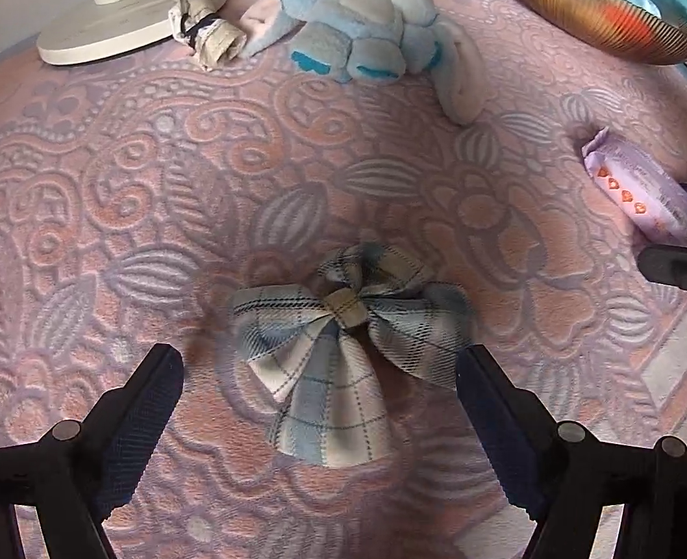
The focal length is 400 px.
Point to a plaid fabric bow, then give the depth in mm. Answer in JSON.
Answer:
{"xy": [350, 347], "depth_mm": 120}

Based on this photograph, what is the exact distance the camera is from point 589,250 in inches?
6.10

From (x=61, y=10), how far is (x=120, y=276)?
339 mm

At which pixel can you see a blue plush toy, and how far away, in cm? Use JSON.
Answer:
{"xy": [366, 19], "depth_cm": 16.0}

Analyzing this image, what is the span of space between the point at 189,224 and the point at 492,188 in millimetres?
130

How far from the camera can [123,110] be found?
17.3cm

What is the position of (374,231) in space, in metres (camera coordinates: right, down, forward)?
(0.012, -0.018, 0.151)

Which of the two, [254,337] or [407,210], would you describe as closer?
[254,337]

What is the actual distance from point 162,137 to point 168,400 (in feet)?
0.415

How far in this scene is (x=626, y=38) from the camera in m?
0.209

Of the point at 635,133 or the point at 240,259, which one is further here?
the point at 635,133

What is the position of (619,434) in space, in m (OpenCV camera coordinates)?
(0.105, 0.061, 0.117)

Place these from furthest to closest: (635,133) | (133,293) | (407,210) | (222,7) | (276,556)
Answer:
(222,7)
(635,133)
(407,210)
(133,293)
(276,556)

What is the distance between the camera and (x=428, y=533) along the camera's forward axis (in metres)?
0.103

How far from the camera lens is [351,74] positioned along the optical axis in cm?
15.6

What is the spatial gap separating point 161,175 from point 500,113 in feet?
0.575

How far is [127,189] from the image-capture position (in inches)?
5.94

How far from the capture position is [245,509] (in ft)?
0.335

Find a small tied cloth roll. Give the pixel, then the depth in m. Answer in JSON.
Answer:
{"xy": [207, 32], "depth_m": 0.172}

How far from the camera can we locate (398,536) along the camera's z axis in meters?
0.102
